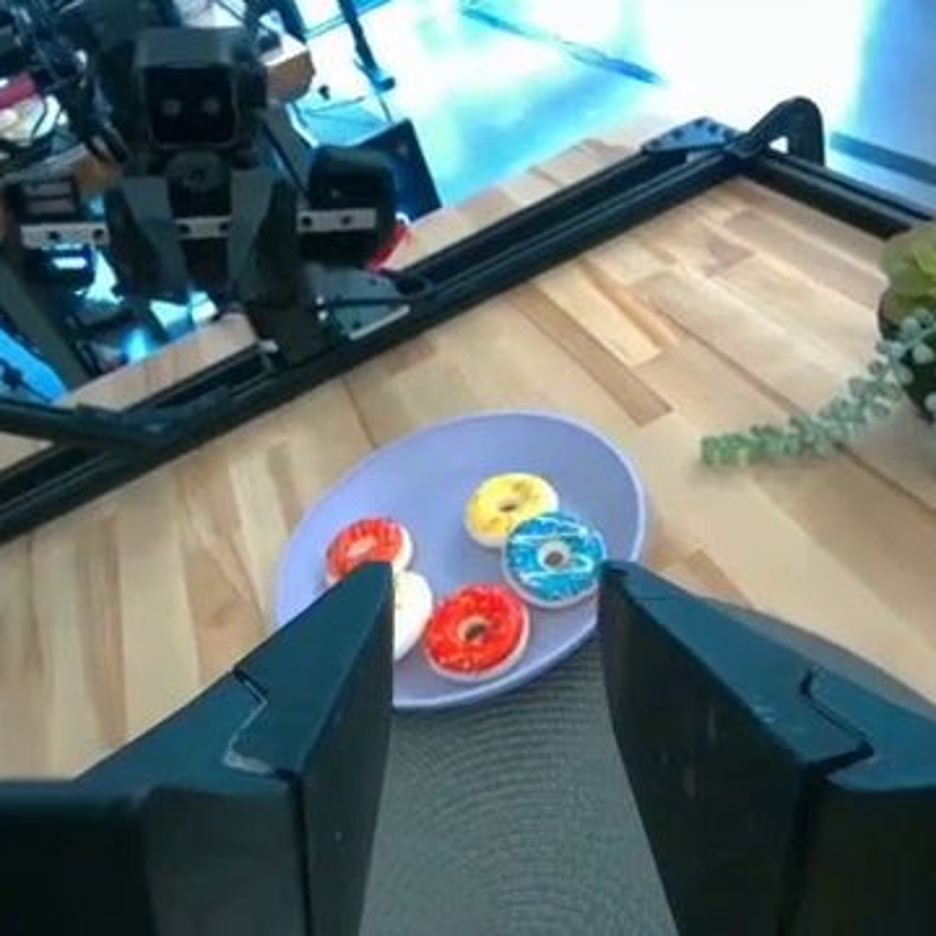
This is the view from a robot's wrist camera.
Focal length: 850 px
Does the round lavender plate near (412, 482) lie on the left-hand or right-hand side of the gripper?

left

What's the straight-line gap from fingertip to the donut near (516, 495)?

33.9 centimeters

What's the approach distance from the fingertips to the round lavender plate near (412, 482)?

36.9 centimeters

